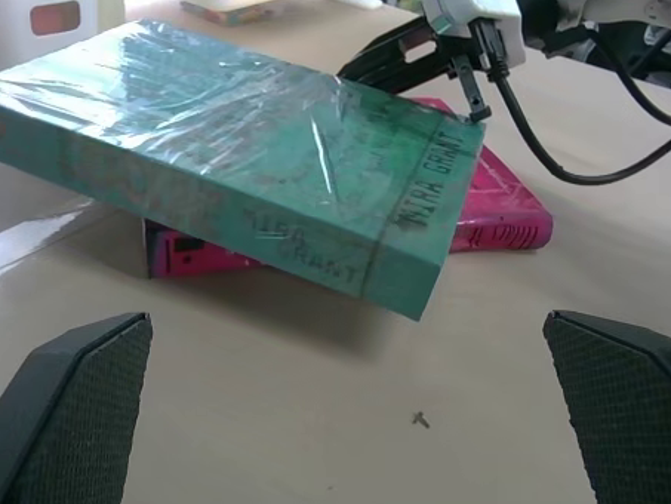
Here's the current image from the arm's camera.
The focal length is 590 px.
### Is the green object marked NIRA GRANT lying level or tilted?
tilted

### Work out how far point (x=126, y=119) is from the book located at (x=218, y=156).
~4.7 cm.

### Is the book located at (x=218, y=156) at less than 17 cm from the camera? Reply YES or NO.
NO.

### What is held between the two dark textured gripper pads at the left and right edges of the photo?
Nothing is held between those two pads.

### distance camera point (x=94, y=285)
~26.6 cm.

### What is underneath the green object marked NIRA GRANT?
a pink book-like object

